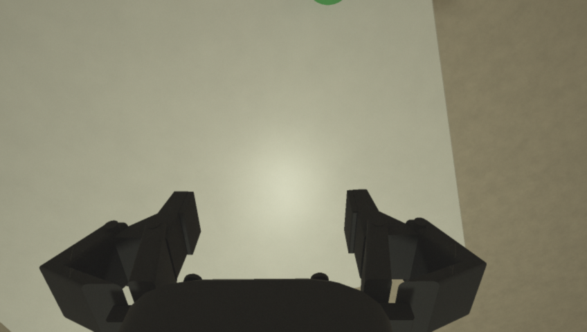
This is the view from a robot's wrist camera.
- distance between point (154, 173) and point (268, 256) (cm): 29
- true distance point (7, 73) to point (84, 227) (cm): 31
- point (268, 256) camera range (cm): 74
